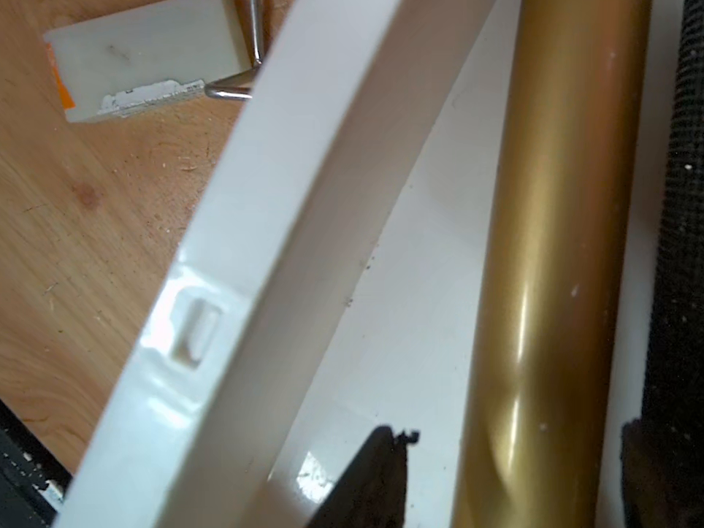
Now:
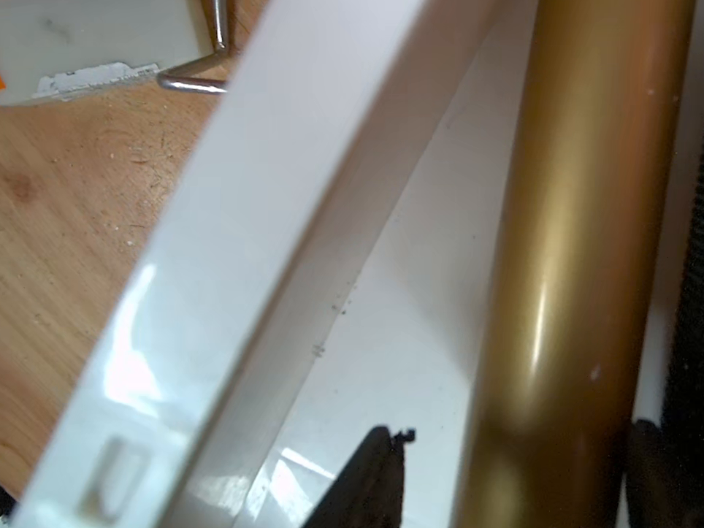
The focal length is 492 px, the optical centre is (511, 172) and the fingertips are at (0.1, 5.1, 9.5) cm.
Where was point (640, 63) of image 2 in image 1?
[603, 32]
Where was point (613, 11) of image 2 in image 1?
out of view
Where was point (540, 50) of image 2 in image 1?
[524, 33]
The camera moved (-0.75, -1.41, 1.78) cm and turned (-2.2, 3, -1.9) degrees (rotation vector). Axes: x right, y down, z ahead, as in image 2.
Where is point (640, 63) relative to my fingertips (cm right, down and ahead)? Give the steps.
Match in image 1: (603, 32)
Lens distortion: small
Without the rotation = (603, 32) rotated by (2.2, -3, 1.9) degrees = (582, 15)
Disparity in x = 582 - 640 = -58 px
Pixels from centre = 582 - 511 = 71 px
Depth = (focal length * move right - pixels from centre * move ahead) / disparity = (492 * (-0.75) - 71 * 1.78) / (-58) = (-369 - 126.38) / (-58) = -495.38 / (-58) = 8.5 cm
Right of the camera = (x - centre x) * depth / focal length = (640 - 511) * 8.5 / 492 = 2.2 cm
Down from the camera = (y - centre y) * depth / focal length = (63 - 172) * 8.5 / 492 = -1.9 cm
Offset = (right, down, depth) - fingertips = (2.2, -1.9, 8.5) - (0.1, 5.1, 9.5) = (2.1, -7.0, -1.0) cm
Is that point where the fingertips would close? no
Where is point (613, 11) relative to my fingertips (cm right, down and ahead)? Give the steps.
Match in image 1: out of view, so can't triangulate
Depth by eye: about 8.5 cm
Right of the camera: about 1.8 cm
Down from the camera: about -2.6 cm
Offset = (right, down, depth) - fingertips = (1.8, -2.6, 8.5) - (0.1, 5.1, 9.5) = (1.7, -7.7, -1.0) cm
Is that point where the fingertips would close? no
